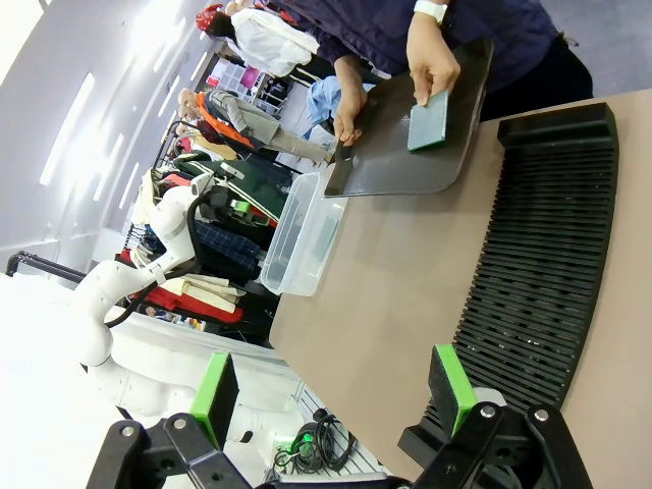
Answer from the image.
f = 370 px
Operator: Tell me the distance between the tray at (397, 152) and the rack at (540, 265).
Robot: 33.6 cm
Operator: which is deeper point (49, 220) or the box at (301, 235)
Robot: Point (49, 220)
Operator: Say the depth of the PCB at (433, 118).
Robot: 52.5 cm
Operator: Estimate depth: the rack at (540, 265).
Robot: 38.2 cm
Operator: how far away is the tray at (397, 152) from the camera in this shot
Robot: 62.7 cm
